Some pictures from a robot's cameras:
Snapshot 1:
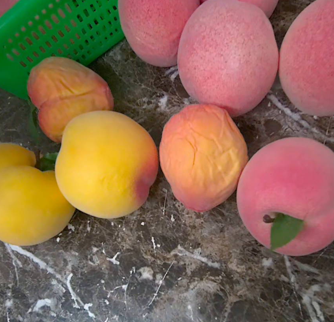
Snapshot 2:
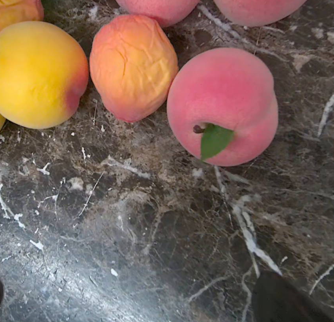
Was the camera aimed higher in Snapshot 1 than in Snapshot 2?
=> yes
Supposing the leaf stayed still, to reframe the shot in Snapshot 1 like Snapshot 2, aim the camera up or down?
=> down
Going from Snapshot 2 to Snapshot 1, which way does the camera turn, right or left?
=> left
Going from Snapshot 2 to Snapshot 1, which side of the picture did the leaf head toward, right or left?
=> right
